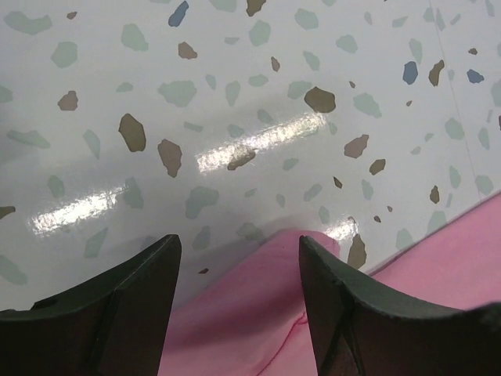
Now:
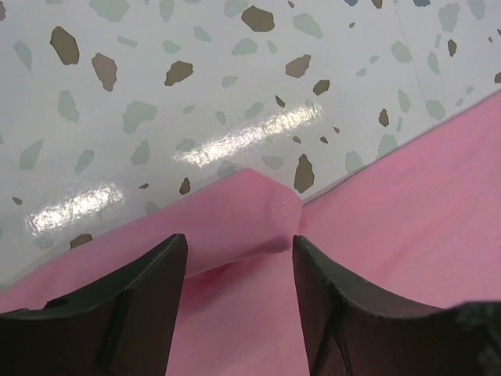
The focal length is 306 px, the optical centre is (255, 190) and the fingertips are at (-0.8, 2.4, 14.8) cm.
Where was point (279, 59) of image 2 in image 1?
[338, 140]
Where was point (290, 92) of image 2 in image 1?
[348, 172]
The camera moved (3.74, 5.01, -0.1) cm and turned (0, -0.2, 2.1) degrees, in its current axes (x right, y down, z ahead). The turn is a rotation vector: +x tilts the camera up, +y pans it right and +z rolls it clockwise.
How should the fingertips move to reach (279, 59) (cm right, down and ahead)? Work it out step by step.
Same point in image 1: (338, 140)
Lens distortion: small
Corrected for the turn = (338, 140) rotated by (0, 0.2, -2.1) degrees = (337, 137)
Shift in y = 137 - 59 = 78 px
Pixels from centre = 137 - 190 = -53 px
Depth = (focal length * move down - pixels from centre * move ahead) / shift = (306 * 5.01 - (-53) * (-0.1)) / 78 = (1533.06 - 5.3) / 78 = 1527.76 / 78 = 19.6 cm
Right of the camera = (x - centre x) * depth / focal length = (279 - 255) * 19.6 / 306 = 1.5 cm
Down from the camera = (y - centre y) * depth / focal length = (59 - 190) * 19.6 / 306 = -8.4 cm
From the fingertips = (right, down, depth) - fingertips = (1.5, -8.4, 19.6) - (-0.8, 2.4, 14.8) = (2.3, -10.8, 4.8) cm
Would closing now pinch that exact spot? no
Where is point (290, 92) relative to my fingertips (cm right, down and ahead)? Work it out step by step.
Same point in image 1: (348, 172)
Lens distortion: small
Corrected for the turn = (348, 172) rotated by (0, 0.2, -2.1) degrees = (348, 169)
Shift in y = 169 - 92 = 77 px
Pixels from centre = 169 - 190 = -21 px
Depth = (focal length * move down - pixels from centre * move ahead) / shift = (306 * 5.01 - (-21) * (-0.1)) / 77 = (1533.06 - 2.1) / 77 = 1530.96 / 77 = 19.9 cm
Right of the camera = (x - centre x) * depth / focal length = (290 - 255) * 19.9 / 306 = 2.3 cm
Down from the camera = (y - centre y) * depth / focal length = (92 - 190) * 19.9 / 306 = -6.4 cm
From the fingertips = (right, down, depth) - fingertips = (2.3, -6.4, 19.9) - (-0.8, 2.4, 14.8) = (3.1, -8.8, 5.1) cm
Would closing now pinch that exact spot? no
